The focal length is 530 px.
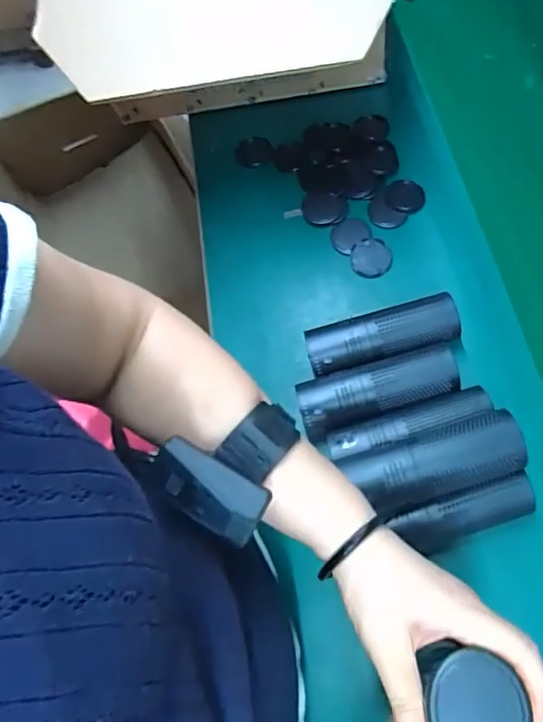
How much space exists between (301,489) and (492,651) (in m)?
0.138

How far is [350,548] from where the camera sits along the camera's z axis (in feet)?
1.103

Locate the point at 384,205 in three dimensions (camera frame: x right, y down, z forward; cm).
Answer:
(15.1, -20.5, 64.5)

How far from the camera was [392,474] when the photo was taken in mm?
457

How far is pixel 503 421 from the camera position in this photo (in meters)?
0.452

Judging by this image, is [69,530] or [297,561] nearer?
[69,530]

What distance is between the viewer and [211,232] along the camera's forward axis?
667mm

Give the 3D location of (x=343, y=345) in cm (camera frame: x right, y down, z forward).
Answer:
(8.1, -2.2, 55.1)

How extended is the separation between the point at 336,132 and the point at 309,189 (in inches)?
3.72

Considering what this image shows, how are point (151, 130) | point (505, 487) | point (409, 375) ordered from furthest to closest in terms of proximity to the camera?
point (151, 130), point (409, 375), point (505, 487)

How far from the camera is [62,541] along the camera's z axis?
7.51 inches

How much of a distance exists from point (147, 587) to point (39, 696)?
4.1cm

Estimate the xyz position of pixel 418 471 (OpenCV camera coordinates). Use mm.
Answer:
(132, 90, 457)

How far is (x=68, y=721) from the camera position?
0.597 feet

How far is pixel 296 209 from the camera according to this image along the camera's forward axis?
0.669 metres

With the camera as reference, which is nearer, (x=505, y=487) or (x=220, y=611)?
(x=220, y=611)

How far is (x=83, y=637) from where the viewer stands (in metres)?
0.187

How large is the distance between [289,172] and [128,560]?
59.0 cm

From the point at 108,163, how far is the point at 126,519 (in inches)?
57.44

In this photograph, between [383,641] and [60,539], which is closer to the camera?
[60,539]

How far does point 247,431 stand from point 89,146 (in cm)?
135.5

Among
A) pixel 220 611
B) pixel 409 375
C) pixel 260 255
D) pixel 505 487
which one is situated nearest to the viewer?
pixel 220 611

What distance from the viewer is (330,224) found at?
0.653m
